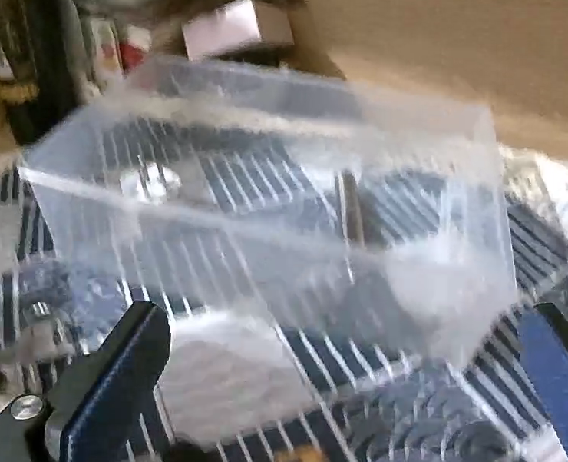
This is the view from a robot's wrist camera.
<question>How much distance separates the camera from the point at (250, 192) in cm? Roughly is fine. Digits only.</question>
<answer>34</answer>
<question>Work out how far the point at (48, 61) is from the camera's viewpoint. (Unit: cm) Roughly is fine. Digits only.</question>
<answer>35</answer>
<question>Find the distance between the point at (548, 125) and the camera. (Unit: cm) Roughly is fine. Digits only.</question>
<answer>36</answer>
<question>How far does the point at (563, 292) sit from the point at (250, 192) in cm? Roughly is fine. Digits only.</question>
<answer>23</answer>
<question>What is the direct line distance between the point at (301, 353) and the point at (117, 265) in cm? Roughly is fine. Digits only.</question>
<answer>11</answer>
